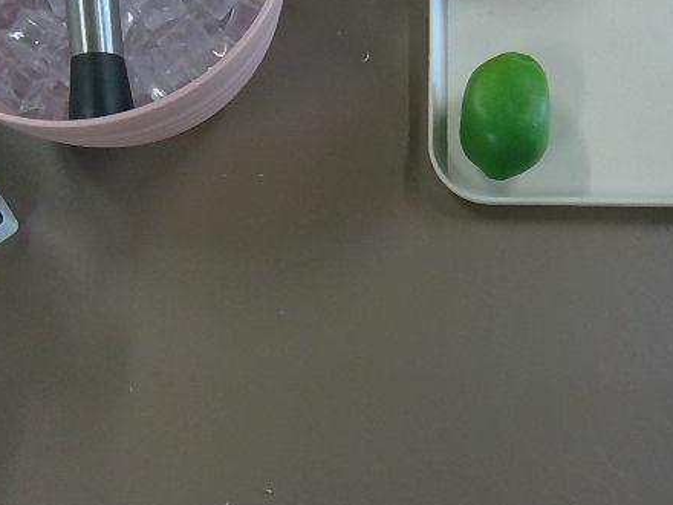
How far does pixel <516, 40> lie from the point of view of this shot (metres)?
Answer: 0.426
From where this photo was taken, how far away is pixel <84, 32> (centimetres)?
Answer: 34.3
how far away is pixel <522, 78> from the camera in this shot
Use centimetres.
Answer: 36.7
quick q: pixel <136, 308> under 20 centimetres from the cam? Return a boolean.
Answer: False
